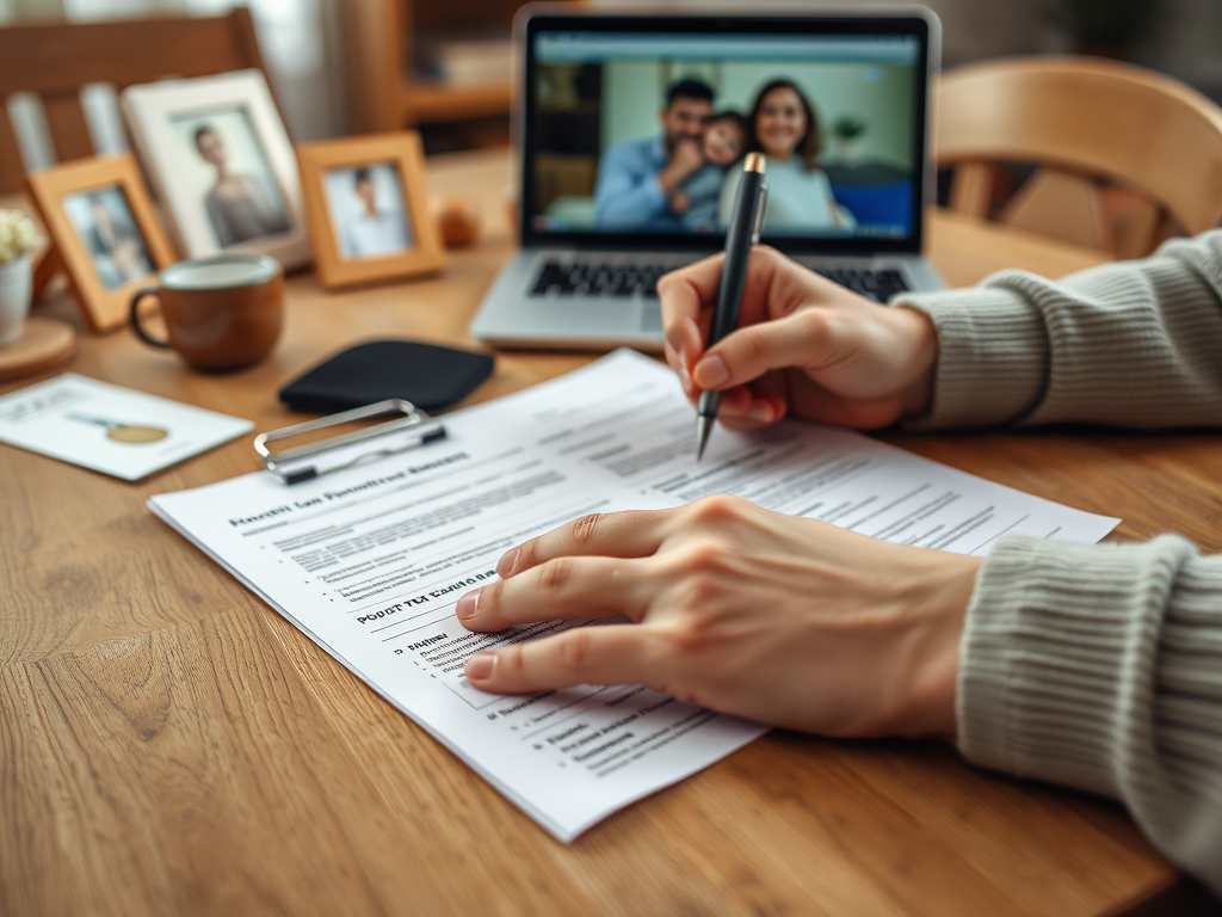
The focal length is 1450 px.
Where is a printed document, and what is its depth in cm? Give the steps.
Pixel: (523, 491)
Edges: (230, 571), (1110, 519)
Apparent size = √((1110 − 230)² + (571 − 519)²) = 882 px
Real size ≈ 39.1 cm
Depth = focal length × real size ÷ apparent size = 1450 × 39.1 ÷ 882 = 64.3 cm
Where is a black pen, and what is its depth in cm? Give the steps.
Pixel: (732, 281)
Edges: (696, 459), (759, 153)
Apparent size = √((759 − 696)² + (459 − 153)²) = 312 px
Real size ≈ 15.4 cm
Depth = focal length × real size ÷ apparent size = 1450 × 15.4 ÷ 312 = 71.6 cm
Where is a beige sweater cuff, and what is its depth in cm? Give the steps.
Pixel: (982, 357)
Edges: (981, 288), (983, 425)
Apparent size = √((983 − 981)² + (425 − 288)²) = 137 px
Real size ≈ 6.9 cm
Depth = focal length × real size ÷ apparent size = 1450 × 6.9 ÷ 137 = 73.0 cm
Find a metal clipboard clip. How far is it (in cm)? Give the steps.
Pixel: (347, 443)
Edges: (264, 460), (438, 420)
Apparent size = √((438 − 264)² + (460 − 420)²) = 179 px
Real size ≈ 8.7 cm
Depth = focal length × real size ÷ apparent size = 1450 × 8.7 ÷ 179 = 70.5 cm
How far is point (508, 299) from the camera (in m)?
0.872
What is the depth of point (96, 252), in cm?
86.2
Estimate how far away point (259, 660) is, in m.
0.570
